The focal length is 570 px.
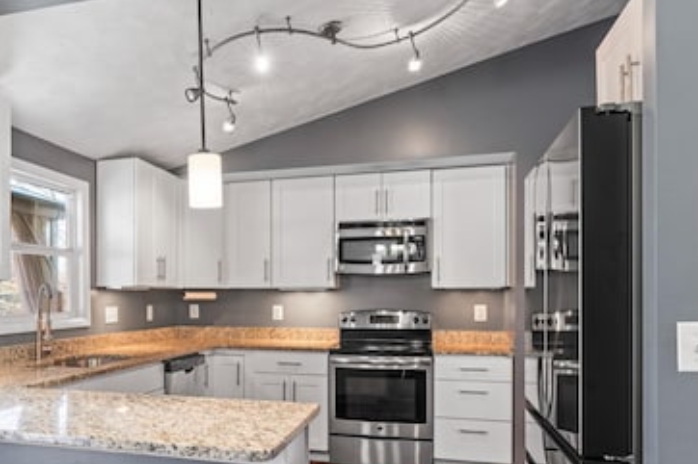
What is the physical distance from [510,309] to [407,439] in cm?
126

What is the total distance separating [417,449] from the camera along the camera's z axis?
4120 mm

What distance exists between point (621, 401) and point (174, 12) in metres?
2.34

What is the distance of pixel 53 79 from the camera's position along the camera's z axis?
2867mm

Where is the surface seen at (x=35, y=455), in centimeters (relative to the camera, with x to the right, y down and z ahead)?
(-103, 73, 168)

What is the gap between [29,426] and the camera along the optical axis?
1500 mm

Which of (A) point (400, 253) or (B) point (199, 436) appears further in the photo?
(A) point (400, 253)

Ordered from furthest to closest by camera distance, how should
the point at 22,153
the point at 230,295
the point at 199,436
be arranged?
the point at 230,295 → the point at 22,153 → the point at 199,436

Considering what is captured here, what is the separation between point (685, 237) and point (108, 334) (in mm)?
3634

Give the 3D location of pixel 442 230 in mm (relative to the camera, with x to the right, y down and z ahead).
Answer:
(676, 9, 4529)

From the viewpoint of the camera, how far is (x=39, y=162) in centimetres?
339

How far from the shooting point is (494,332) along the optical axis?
4668 millimetres

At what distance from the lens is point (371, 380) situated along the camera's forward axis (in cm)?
420

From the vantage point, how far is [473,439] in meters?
4.11

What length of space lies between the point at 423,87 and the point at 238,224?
180 cm

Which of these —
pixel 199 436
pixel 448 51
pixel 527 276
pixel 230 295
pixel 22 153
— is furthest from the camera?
pixel 230 295

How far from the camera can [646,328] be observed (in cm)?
156

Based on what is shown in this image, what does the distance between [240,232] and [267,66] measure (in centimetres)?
180

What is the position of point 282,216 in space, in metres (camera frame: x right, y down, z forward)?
(-0.57, -0.11, 4.78)

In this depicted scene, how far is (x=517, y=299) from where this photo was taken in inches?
170

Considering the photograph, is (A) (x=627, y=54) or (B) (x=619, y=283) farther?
(A) (x=627, y=54)

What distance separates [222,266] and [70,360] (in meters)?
1.76

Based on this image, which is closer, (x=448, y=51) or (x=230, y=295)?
(x=448, y=51)
